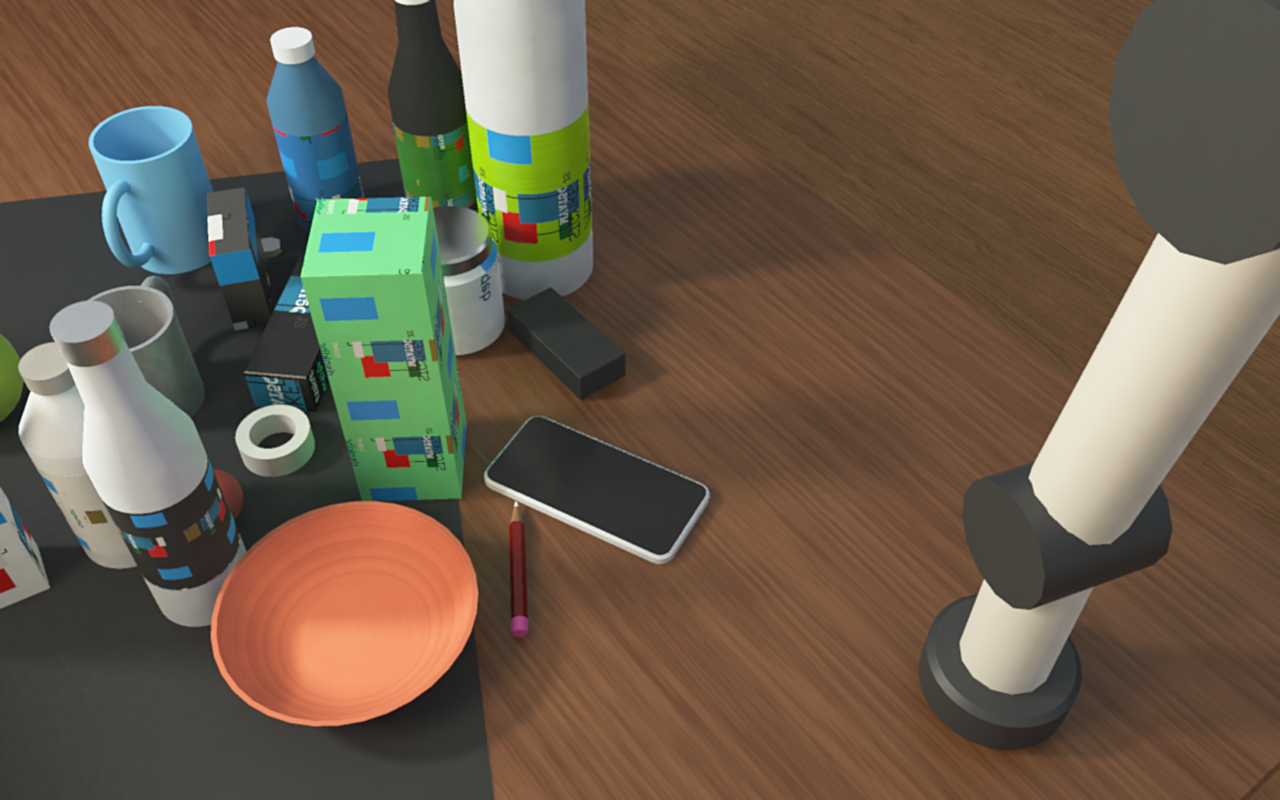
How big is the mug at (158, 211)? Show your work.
Actual size ≈ 13.1 cm
Edges: (140, 107), (169, 273)
Apparent size = √((169 − 140)² + (273 − 107)²) = 169 px
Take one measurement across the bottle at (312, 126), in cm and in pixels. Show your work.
Actual size ≈ 5.6 cm
Edges: (276, 136), (347, 118)
Apparent size = √((347 − 276)² + (136 − 118)²) = 73 px
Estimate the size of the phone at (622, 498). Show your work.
Actual size ≈ 14.5 cm
Edges: (506, 445), (690, 529)
Apparent size = √((690 − 506)² + (529 − 445)²) = 202 px
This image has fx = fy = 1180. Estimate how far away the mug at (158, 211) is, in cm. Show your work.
Distance from the camera = focal length × actual size / apparent size = 1180 × 13.1 / 169 = 91.5 cm
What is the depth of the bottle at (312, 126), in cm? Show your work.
Distance from the camera = focal length × actual size / apparent size = 1180 × 5.6 / 73 = 90.5 cm
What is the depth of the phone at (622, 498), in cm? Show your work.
Distance from the camera = focal length × actual size / apparent size = 1180 × 14.5 / 202 = 84.7 cm
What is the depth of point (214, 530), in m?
0.684
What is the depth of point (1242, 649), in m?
0.721
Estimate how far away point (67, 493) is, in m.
0.700
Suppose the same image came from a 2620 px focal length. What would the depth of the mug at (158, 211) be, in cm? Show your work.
Distance from the camera = focal length × actual size / apparent size = 2620 × 13.1 / 169 = 203.1 cm
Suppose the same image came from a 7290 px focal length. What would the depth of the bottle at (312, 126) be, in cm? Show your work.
Distance from the camera = focal length × actual size / apparent size = 7290 × 5.6 / 73 = 559.2 cm
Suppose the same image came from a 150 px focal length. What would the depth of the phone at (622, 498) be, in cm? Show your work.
Distance from the camera = focal length × actual size / apparent size = 150 × 14.5 / 202 = 10.8 cm
